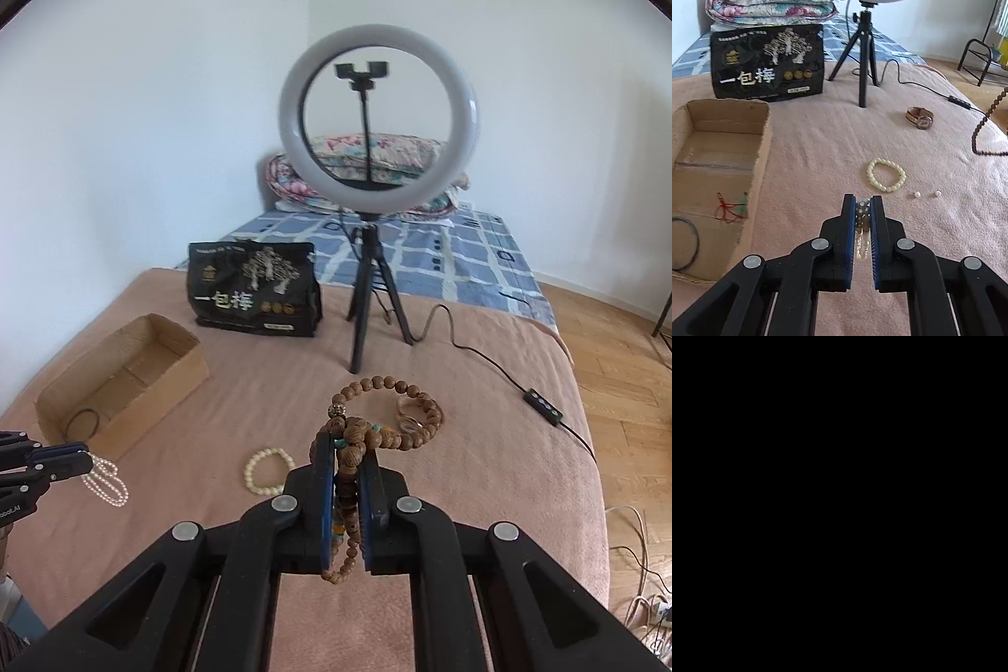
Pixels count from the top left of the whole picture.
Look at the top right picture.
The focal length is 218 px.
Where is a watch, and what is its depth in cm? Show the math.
Position in the image: (920, 118)
Edge pixels: (906, 112), (932, 123)
Size in pixels = √((932 − 906)² + (123 − 112)²) = 28 px
True size ≈ 5.9 cm
Depth = focal length × true size / size in pixels = 218 × 5.9 / 28 = 45.9 cm
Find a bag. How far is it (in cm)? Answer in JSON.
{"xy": [767, 61], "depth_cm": 37.8}
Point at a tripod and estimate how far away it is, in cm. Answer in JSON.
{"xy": [864, 44], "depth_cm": 42.0}
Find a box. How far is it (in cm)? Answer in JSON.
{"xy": [694, 178], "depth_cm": 24.0}
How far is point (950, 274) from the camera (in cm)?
6.4
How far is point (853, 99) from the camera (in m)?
0.477
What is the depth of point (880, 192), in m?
0.298
